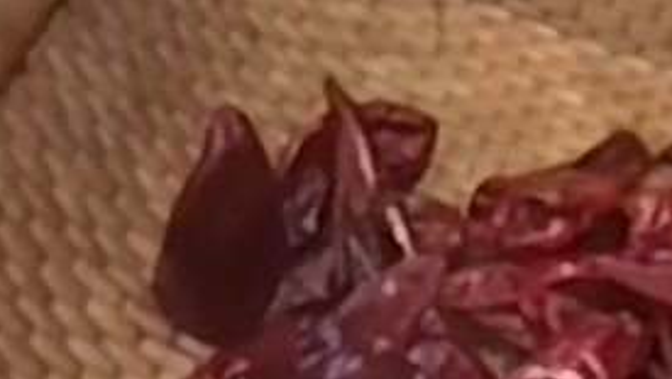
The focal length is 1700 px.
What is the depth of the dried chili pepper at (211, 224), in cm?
54.7
